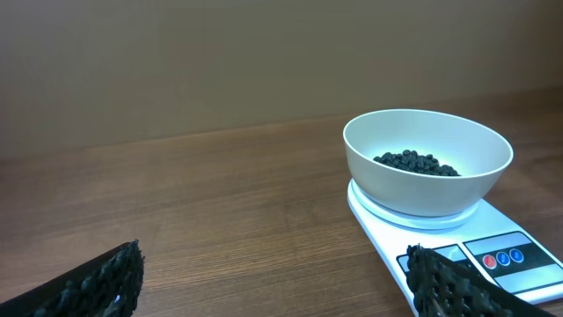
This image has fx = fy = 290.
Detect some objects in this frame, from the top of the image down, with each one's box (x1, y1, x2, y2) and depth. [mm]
1. white bowl: [343, 109, 514, 217]; 321 mm
2. white kitchen scale: [347, 180, 563, 315]; 286 mm

